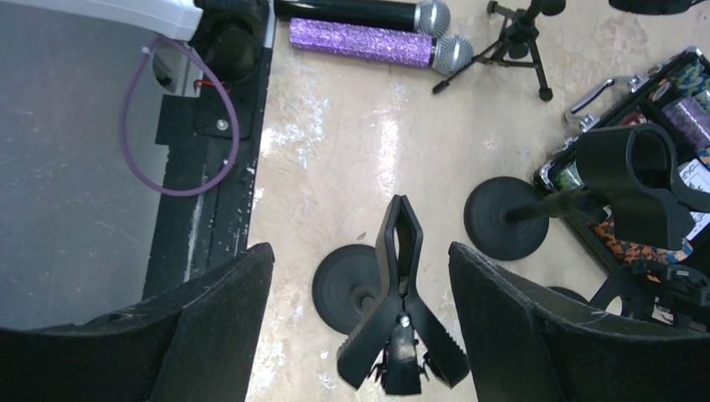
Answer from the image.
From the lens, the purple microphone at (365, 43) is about 0.465 m away.
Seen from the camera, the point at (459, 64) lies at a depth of 0.463 m.
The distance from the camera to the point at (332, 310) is 0.434 m.
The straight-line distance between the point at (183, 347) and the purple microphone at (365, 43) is 0.455 m.
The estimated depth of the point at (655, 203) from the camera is 0.246 m.
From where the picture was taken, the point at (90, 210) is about 0.437 m away.
